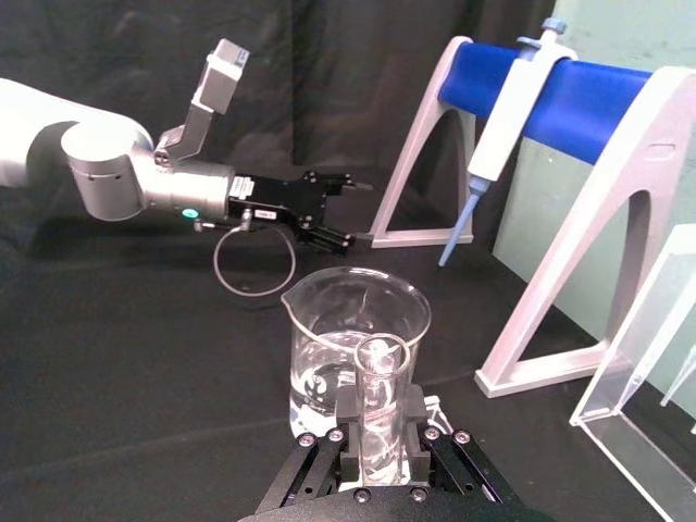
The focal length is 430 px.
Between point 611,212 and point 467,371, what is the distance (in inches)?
7.52

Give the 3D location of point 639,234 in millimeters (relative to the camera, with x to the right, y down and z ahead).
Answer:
(235, -22, 341)

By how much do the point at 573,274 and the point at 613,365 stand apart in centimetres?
57.7

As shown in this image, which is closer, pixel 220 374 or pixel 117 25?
pixel 220 374

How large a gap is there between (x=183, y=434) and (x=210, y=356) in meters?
0.083

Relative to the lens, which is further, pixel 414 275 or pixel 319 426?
pixel 414 275

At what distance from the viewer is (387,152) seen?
3.006 ft

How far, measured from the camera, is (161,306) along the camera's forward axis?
0.444 meters

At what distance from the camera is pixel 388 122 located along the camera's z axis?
0.882m

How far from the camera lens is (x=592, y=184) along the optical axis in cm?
30.8

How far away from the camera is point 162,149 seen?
15.10 inches

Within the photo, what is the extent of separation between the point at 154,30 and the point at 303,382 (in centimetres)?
66.8

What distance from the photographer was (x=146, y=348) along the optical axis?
0.391m

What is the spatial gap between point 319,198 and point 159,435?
0.258 m

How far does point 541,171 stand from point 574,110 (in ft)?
1.877

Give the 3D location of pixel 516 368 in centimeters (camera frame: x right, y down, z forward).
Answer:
(15.8, 10.0, 40.0)

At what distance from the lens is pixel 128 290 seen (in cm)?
46.0

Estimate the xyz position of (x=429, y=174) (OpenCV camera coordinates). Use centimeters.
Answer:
(18.3, -19.4, 95.5)

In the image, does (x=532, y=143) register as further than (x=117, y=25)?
Yes

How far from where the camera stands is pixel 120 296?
451 mm

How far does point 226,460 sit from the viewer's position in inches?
12.09

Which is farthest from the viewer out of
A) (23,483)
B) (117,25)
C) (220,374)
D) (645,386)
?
(117,25)

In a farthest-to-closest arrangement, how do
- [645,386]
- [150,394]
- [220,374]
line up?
[645,386]
[220,374]
[150,394]
